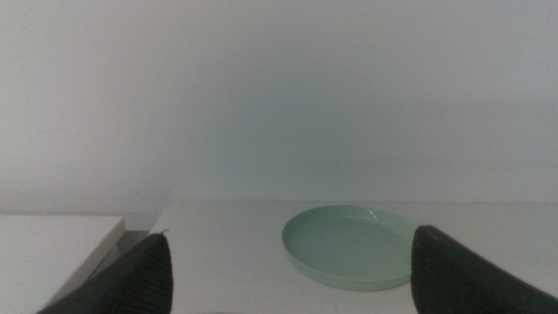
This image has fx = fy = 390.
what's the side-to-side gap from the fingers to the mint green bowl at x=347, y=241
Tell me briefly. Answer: For the mint green bowl: 3.5 inches to the right.
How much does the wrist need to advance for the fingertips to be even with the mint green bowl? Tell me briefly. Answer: 14.1 inches in the pointing direction.
